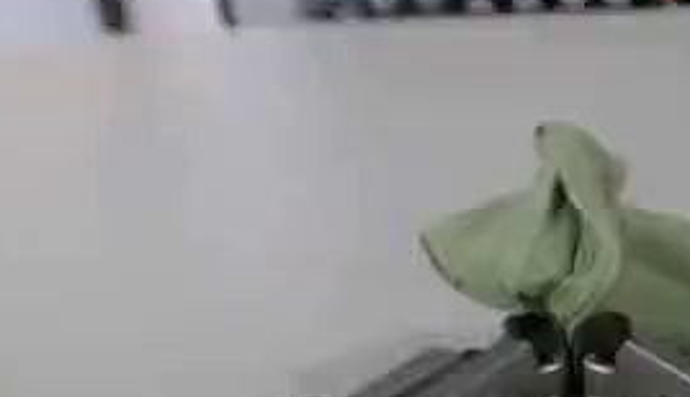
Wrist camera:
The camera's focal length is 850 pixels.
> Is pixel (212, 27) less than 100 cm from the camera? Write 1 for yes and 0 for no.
0
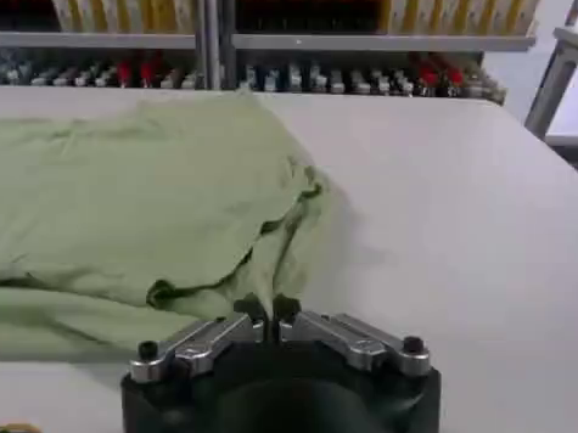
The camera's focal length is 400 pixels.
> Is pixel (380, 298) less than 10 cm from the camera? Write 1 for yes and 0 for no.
0
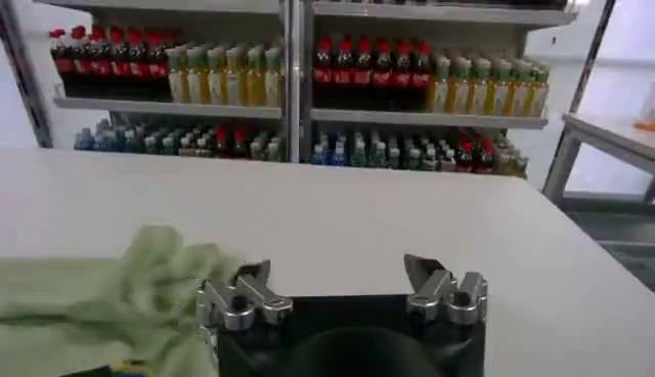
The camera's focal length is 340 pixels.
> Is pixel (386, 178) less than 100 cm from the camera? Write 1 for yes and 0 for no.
1
